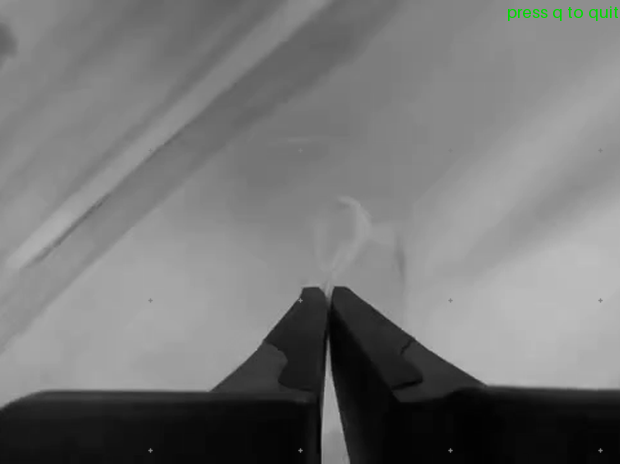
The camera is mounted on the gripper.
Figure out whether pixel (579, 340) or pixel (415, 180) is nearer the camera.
Pixel (415, 180) is closest.
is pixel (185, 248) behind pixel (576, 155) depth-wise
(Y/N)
N
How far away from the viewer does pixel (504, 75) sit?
About 14.9 centimetres from the camera.
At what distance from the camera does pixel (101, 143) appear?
That's 12.5 centimetres.
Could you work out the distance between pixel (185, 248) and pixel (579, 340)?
approx 18.4 centimetres
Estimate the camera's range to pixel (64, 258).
Close to 13.3 centimetres.
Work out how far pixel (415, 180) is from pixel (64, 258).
roughly 12.3 centimetres
